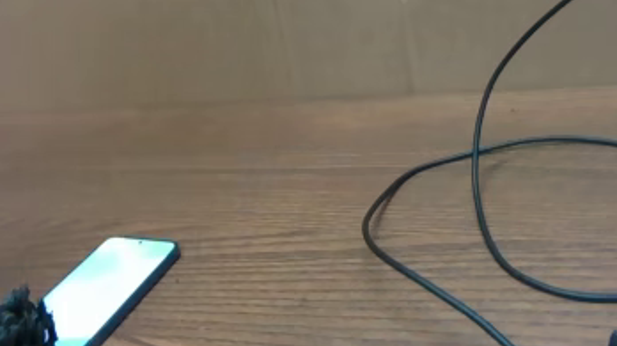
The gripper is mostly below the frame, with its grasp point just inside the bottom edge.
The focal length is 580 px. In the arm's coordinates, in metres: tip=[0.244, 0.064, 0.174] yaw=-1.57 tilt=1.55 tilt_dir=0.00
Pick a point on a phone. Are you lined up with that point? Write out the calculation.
Phone: at (100, 291)
Spot straight below the gripper: below the picture
Error right in the picture ≈ -0.213 m
Error up in the picture ≈ 0.247 m
Picture right, in the arm's axes = (cos(yaw), sin(yaw)) = (cos(-1.57), sin(-1.57)) = (0.001, -1.000)
Picture up, in the arm's axes = (-sin(yaw), cos(yaw)) = (1.000, 0.001)
Move = error right × picture right + error up × picture up = -0.213 × (0.001, -1.000) + 0.247 × (1.000, 0.001) = (0.247, 0.213) m
Target = tip + move = (0.244, 0.064) + (0.247, 0.213) = (0.491, 0.277) m
Distance to move = √(0.247² + 0.213²) = 0.326 m
Lined up (within 0.02 m)? 0.326 ≥ 0.02, so no
